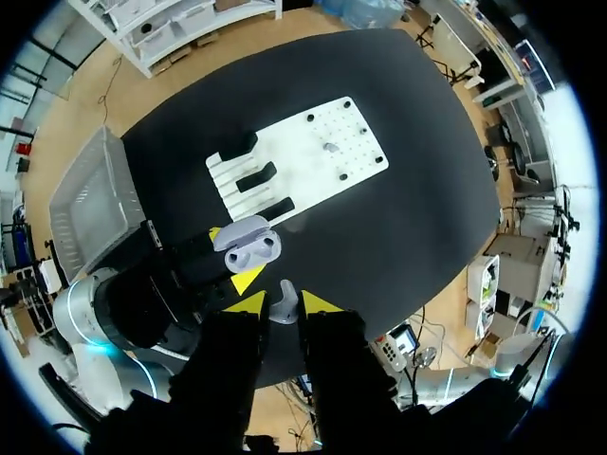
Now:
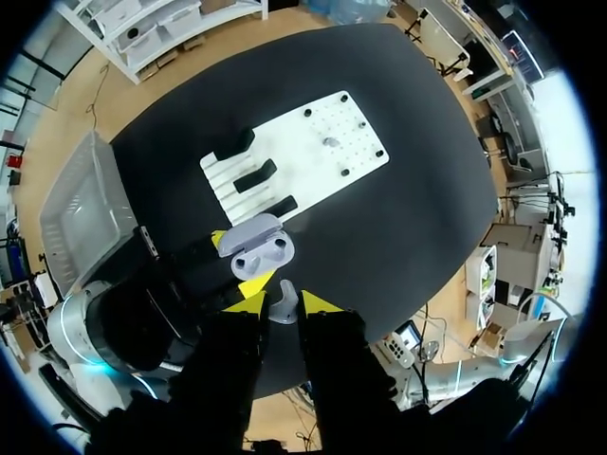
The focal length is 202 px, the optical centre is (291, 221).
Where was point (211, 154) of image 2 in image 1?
[216, 154]
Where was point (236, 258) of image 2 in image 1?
[229, 253]
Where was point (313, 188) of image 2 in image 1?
[311, 190]
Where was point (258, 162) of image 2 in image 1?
[260, 164]
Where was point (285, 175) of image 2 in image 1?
[285, 178]
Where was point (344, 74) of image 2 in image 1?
[350, 80]
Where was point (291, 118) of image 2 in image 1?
[294, 122]
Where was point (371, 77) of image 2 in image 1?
[375, 83]
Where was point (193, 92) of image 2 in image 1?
[202, 93]
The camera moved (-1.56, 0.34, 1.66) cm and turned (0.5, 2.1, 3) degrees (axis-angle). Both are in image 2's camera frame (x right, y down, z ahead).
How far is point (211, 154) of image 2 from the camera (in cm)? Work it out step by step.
Same point in image 1: (216, 154)
Lens distortion: too large to triangulate
Depth by eye ≈ 29.7 cm
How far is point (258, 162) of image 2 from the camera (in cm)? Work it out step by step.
Same point in image 1: (260, 164)
Lens distortion: small
Corrected for the turn = (260, 164) rotated by (-0.5, -2.1, -3) degrees = (250, 167)
Disparity in x = 250 - 258 = -8 px, too small to triangulate
Depth by eye ≈ 30.5 cm
